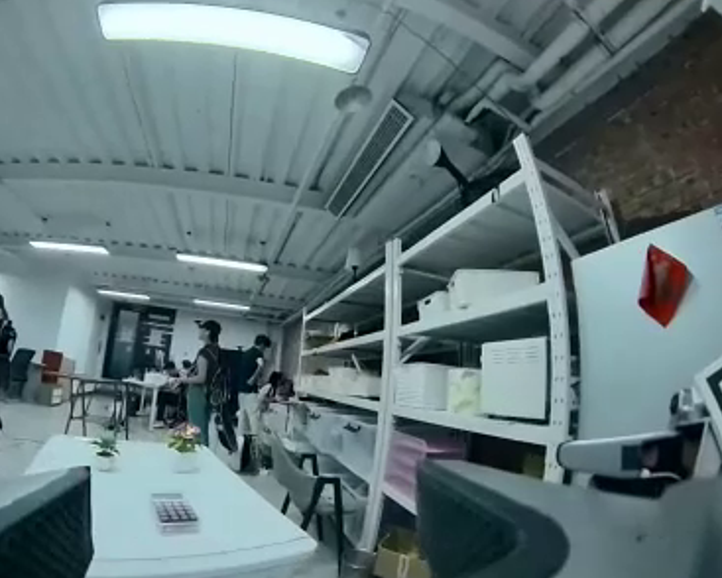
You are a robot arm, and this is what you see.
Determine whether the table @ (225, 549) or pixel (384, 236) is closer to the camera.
table @ (225, 549)

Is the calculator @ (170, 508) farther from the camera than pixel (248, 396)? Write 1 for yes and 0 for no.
0

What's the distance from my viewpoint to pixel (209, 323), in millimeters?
2618

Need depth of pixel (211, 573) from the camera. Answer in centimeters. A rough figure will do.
32

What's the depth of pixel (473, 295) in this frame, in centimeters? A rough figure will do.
125

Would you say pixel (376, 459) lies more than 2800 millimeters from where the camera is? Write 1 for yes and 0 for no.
0

